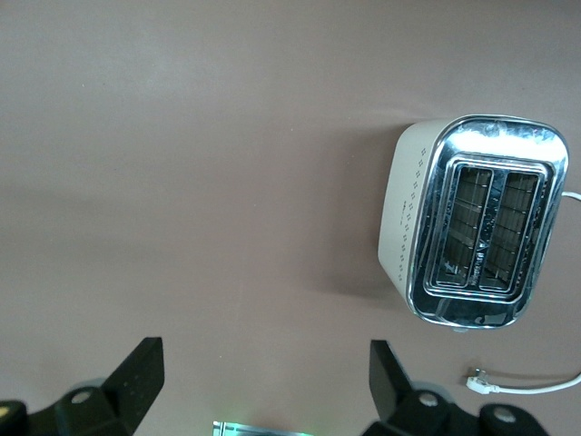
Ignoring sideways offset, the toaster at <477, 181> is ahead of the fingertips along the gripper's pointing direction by 26cm.
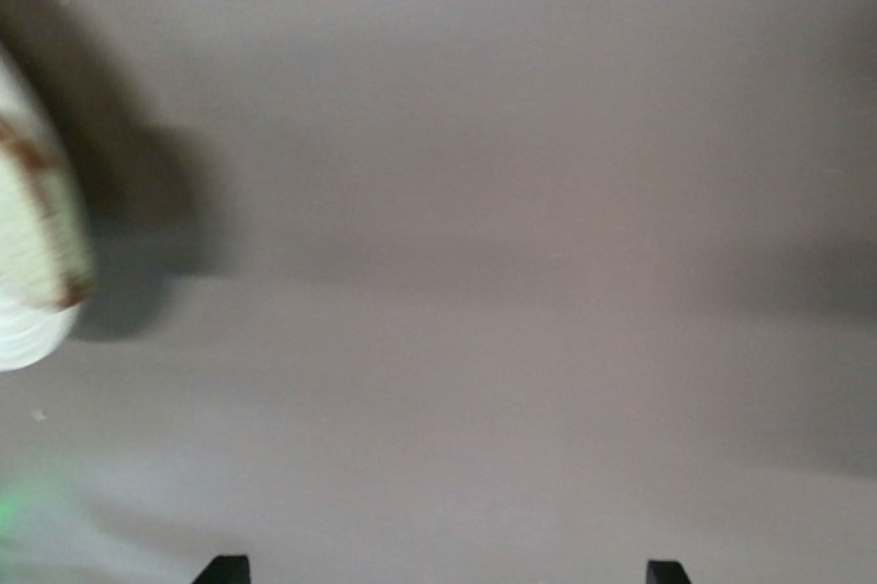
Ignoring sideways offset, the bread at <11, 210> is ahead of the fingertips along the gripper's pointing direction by 25cm.
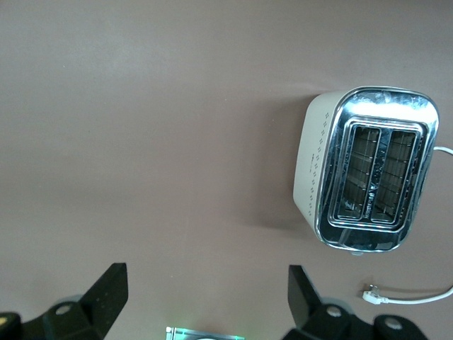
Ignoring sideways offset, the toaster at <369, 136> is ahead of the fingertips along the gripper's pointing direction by 26cm.
